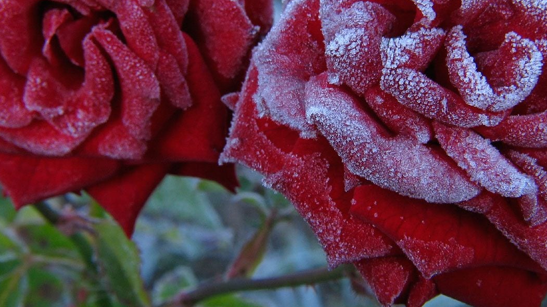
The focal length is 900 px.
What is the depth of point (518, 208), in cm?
13.4
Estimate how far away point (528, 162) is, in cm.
13.4
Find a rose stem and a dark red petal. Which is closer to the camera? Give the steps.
Rose stem: at (250, 286), depth ≈ 18.4 cm
Dark red petal: at (302, 179), depth ≈ 13.3 cm
Depths: 13.3 < 18.4
Closer to the camera: dark red petal
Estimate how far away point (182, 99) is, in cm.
14.6
